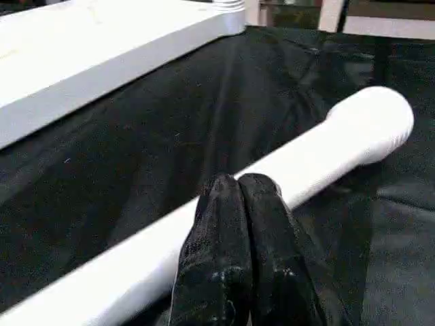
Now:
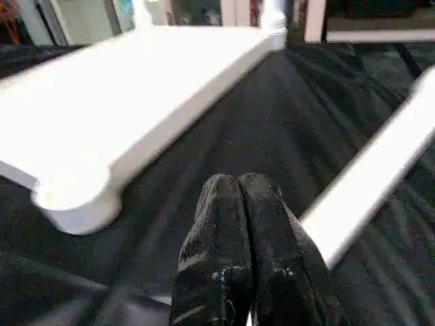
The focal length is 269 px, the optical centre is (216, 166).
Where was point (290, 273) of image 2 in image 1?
on the gripper
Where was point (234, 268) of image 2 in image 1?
on the gripper
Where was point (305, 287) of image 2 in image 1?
on the gripper
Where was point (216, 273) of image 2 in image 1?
on the gripper
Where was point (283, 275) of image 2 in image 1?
on the gripper
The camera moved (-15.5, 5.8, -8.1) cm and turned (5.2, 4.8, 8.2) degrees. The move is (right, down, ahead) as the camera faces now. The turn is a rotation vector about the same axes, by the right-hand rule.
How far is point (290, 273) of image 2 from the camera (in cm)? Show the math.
Same point in image 1: it moves with the camera, so can't triangulate
Depth by eye ≈ 7.1 cm
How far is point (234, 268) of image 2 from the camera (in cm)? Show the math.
Same point in image 1: it moves with the camera, so can't triangulate
Depth by eye ≈ 7.0 cm
